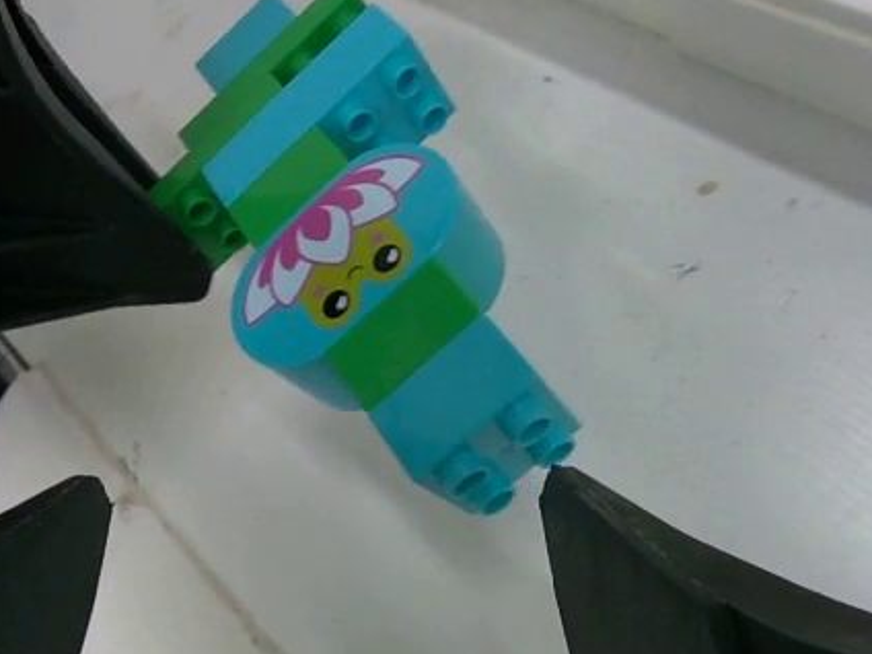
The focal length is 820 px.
- Turning the camera which way, right or left, would succeed in moving the blue brick @ <268, 17> toward the centre of the frame?
- Left
- Reading this image like a line of English text, which would you reach first, the green brick @ <426, 311> or the blue brick @ <268, 17>?
- The blue brick
